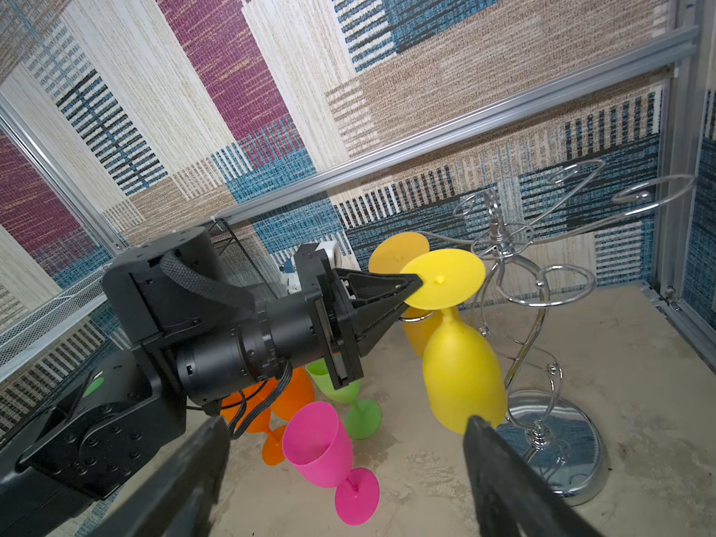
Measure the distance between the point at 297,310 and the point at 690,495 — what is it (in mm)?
489

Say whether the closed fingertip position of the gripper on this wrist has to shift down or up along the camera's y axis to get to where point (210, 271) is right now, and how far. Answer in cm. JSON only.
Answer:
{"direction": "up", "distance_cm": 4.8}

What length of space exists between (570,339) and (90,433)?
66.4 cm

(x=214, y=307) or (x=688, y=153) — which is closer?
(x=214, y=307)

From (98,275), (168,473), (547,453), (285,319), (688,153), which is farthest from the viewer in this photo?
(98,275)

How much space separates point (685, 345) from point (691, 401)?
3.64 inches

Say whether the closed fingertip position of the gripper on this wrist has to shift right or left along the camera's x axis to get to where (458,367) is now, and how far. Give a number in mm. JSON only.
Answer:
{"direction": "right", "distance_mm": 102}

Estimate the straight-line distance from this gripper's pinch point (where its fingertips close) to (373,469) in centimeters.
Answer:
49.2

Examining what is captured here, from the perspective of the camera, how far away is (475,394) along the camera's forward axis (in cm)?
30.6

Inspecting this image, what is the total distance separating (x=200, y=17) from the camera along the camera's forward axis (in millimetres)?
487

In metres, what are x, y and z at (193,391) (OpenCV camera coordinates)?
(-0.123, 0.085, 0.220)

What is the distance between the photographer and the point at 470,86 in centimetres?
49.6

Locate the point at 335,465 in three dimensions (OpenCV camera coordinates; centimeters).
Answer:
(-3.0, 23.9, 39.4)

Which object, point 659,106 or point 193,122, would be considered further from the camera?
point 193,122

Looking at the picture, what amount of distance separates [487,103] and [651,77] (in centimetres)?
22.0

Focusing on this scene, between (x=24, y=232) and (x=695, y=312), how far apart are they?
1368 millimetres

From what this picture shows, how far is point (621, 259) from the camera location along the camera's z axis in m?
0.606

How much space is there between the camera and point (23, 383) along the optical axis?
61.4 cm

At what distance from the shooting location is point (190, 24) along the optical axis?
494mm

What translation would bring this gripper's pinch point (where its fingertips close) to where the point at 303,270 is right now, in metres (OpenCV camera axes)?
(-0.040, -0.049, 0.140)

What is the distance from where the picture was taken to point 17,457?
0.586 feet

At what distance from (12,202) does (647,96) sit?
1.233 m

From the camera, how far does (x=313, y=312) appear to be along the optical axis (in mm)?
217

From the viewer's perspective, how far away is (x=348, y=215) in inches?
26.25

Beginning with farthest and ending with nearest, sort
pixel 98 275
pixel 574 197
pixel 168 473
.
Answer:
pixel 98 275, pixel 574 197, pixel 168 473

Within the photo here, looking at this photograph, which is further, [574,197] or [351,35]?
[574,197]

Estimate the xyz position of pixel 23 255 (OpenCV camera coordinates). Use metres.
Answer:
(-0.761, -0.027, 0.647)
